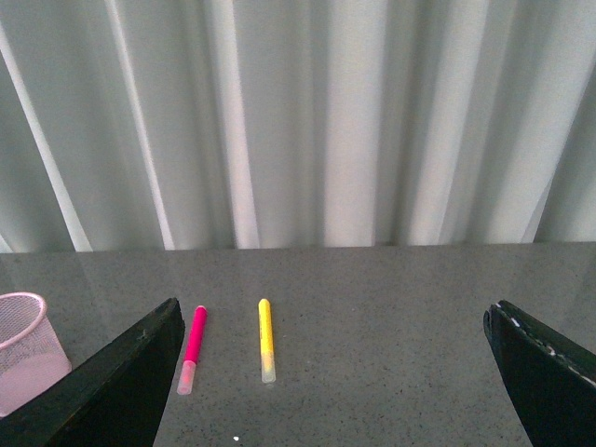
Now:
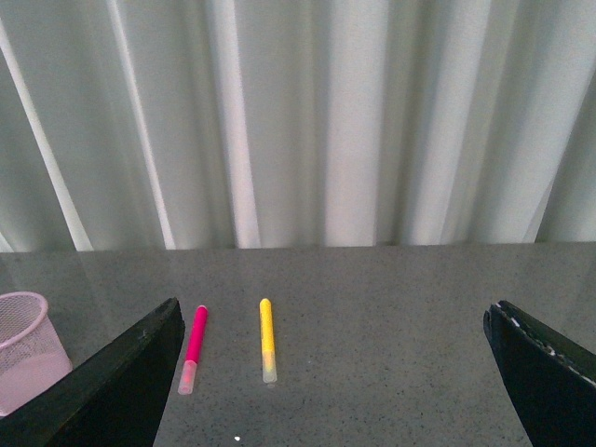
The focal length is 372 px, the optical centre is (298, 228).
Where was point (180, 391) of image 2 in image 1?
[179, 391]
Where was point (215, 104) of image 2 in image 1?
[214, 105]
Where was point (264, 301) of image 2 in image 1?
[263, 301]
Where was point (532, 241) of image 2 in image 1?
[530, 241]
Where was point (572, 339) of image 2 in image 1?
[570, 339]
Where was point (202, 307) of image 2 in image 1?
[201, 308]
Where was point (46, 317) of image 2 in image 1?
[44, 317]
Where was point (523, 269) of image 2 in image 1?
[522, 269]
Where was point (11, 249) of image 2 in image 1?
[10, 249]
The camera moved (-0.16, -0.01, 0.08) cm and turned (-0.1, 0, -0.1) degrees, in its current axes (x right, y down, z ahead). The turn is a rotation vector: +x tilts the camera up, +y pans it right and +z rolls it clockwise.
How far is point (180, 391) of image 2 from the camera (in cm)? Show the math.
Same point in image 1: (179, 391)
Lens distortion: small
With the camera's turn undone = (179, 391) rotated by (0.1, 0, 0.1) degrees = (179, 390)
Disparity in x = 179 − 180 = -1 px, too small to triangulate
Depth ≈ 40.2 cm
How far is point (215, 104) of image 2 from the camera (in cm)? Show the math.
Same point in image 1: (214, 105)
Lens distortion: small
With the camera's turn undone = (214, 105) rotated by (0.1, 0, 0.1) degrees = (214, 104)
Disparity in x = 214 − 215 = -1 px, too small to triangulate
Depth ≈ 57.2 cm
